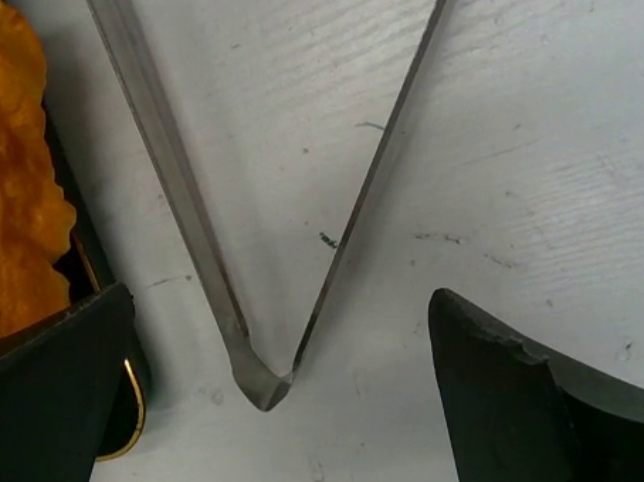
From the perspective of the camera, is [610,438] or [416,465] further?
[416,465]

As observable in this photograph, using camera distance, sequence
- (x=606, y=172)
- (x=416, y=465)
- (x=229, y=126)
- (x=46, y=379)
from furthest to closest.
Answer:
1. (x=416, y=465)
2. (x=229, y=126)
3. (x=606, y=172)
4. (x=46, y=379)

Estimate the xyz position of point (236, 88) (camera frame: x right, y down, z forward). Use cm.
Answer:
(-3.2, -5.6, 20.3)

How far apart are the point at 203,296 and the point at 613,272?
15.3cm

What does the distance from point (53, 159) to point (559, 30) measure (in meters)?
0.185

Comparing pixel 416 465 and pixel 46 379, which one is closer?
pixel 46 379

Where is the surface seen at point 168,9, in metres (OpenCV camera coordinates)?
(-0.056, -0.085, 0.200)

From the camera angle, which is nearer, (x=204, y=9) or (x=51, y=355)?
(x=51, y=355)

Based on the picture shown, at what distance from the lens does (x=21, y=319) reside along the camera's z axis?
185 mm

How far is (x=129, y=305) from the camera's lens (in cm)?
14.8

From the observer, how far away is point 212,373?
0.780 feet

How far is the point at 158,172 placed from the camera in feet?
0.716

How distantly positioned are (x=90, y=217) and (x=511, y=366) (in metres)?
0.190

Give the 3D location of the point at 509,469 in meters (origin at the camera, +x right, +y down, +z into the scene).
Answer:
(0.032, 0.039, 0.095)

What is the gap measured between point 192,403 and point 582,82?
197 millimetres

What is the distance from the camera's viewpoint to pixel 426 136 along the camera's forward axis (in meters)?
0.193

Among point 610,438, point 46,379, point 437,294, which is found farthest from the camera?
point 437,294

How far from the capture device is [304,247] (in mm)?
213

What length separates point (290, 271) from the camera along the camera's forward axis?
21.7 cm

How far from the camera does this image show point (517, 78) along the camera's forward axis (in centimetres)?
18.2

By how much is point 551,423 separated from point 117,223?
0.193 meters

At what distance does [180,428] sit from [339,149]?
0.146m

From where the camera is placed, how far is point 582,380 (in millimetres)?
87
